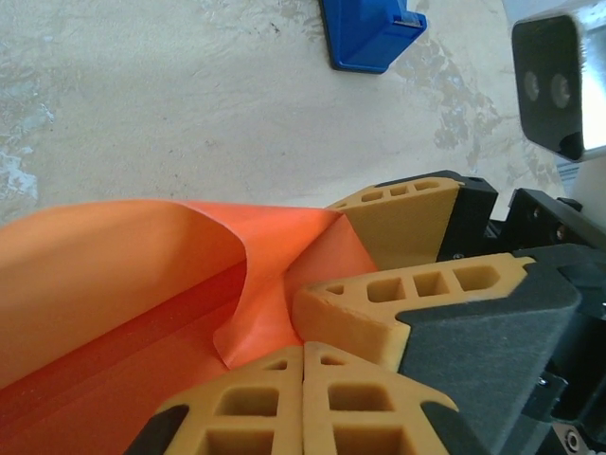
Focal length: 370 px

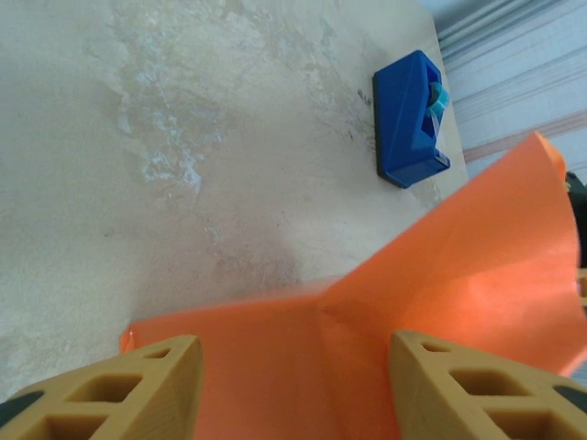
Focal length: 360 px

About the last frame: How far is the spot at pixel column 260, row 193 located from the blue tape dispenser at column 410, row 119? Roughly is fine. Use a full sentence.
The estimated distance from the blue tape dispenser at column 410, row 119 to the spot at pixel column 260, row 193 is 227 millimeters.
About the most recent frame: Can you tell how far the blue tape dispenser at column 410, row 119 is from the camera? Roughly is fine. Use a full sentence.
From where the picture was taken, the blue tape dispenser at column 410, row 119 is about 415 millimeters away.
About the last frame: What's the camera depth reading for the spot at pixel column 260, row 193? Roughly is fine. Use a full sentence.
The estimated depth of the spot at pixel column 260, row 193 from the camera is 292 millimeters.
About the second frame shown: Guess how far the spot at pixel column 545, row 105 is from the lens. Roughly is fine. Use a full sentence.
The picture puts the spot at pixel column 545, row 105 at a depth of 641 millimeters.
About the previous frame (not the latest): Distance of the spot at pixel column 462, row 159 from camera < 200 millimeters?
no
